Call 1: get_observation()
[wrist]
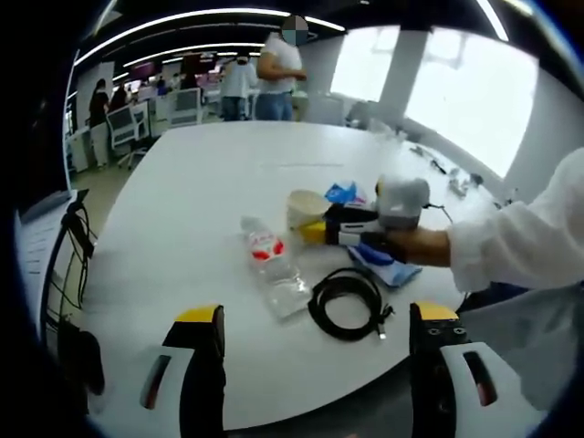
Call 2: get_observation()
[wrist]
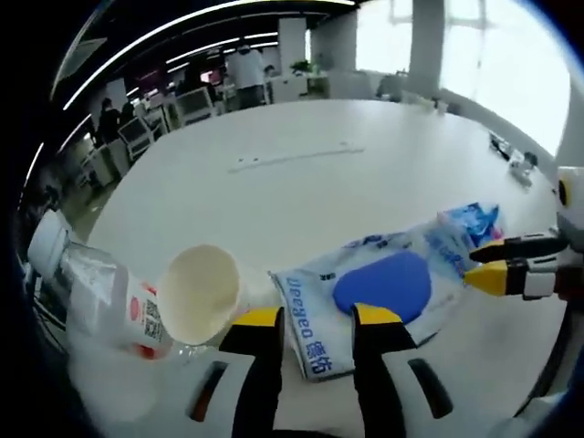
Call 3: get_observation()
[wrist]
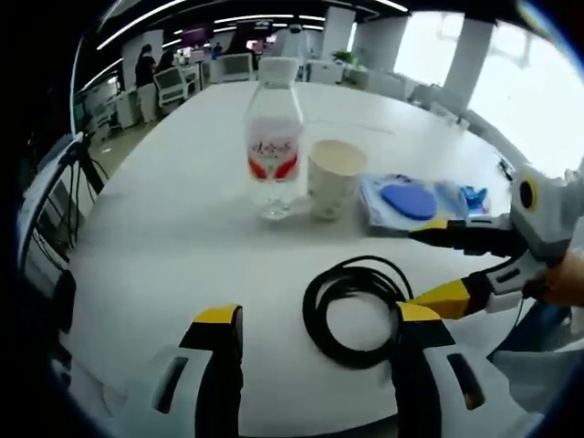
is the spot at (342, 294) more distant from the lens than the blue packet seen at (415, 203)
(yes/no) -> no
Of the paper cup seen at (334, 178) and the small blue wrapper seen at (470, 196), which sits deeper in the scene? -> the small blue wrapper
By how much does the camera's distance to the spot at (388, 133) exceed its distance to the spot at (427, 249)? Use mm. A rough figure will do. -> about 241 mm
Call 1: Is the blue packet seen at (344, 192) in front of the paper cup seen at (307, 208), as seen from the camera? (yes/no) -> no
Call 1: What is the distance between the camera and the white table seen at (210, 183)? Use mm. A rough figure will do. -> about 440 mm
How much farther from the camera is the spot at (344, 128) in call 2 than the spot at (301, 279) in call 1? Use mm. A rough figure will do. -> 200 mm
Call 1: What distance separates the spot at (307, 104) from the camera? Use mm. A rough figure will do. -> about 1804 mm
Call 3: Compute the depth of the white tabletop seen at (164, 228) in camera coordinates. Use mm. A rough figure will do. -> about 202 mm
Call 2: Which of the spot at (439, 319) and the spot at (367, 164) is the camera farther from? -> the spot at (367, 164)
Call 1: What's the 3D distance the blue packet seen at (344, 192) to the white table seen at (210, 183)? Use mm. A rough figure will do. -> about 335 mm
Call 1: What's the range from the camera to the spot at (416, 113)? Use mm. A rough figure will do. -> about 2109 mm
